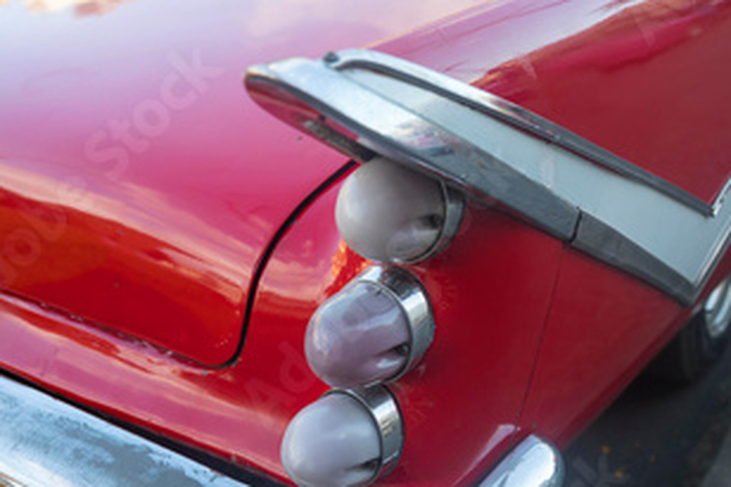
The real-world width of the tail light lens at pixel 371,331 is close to 0.09 meters.
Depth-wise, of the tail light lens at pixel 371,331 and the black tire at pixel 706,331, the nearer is the tail light lens.
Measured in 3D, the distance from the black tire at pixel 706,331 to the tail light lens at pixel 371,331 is 1.13 meters.
